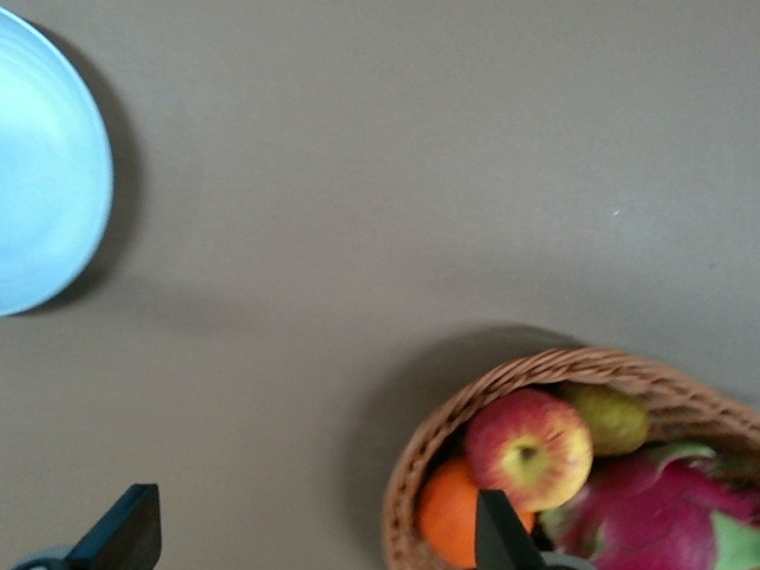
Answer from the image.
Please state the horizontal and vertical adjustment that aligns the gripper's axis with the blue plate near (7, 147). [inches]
8.5 inches left, 6.1 inches up
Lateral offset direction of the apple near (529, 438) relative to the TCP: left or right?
right
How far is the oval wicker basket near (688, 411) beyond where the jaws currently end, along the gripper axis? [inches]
approx. 7.4 inches
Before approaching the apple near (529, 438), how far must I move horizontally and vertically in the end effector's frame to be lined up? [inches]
4.4 inches right, 0.8 inches down
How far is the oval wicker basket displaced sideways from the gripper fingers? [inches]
9.1 inches right
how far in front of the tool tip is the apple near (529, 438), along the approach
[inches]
approx. 5.6 inches
